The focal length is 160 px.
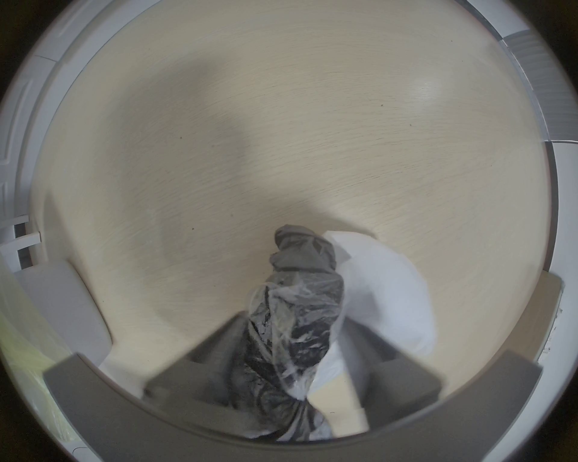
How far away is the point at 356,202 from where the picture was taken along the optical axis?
0.336ft

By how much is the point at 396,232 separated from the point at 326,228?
0.192 ft

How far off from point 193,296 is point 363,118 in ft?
0.621

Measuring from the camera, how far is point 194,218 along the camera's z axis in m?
0.100

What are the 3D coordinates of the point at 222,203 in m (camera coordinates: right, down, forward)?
(-0.044, -0.019, 0.099)

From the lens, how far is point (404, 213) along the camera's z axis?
10.5cm

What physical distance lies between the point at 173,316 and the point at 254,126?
172mm

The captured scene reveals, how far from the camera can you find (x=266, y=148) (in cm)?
9.4

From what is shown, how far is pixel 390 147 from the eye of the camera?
0.095m

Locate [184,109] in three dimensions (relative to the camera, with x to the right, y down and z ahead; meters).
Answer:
(-0.079, -0.092, 0.085)

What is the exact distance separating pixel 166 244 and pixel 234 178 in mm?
76

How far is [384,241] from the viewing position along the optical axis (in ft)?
0.355

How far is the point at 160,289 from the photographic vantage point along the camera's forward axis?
10.9cm

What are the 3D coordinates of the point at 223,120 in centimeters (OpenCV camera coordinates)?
(-4.5, -7.6, 8.9)

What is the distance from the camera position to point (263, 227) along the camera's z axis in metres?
0.103

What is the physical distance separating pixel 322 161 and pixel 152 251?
0.149 m

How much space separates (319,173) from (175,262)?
12.7 cm

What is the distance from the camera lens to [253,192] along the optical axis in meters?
0.099
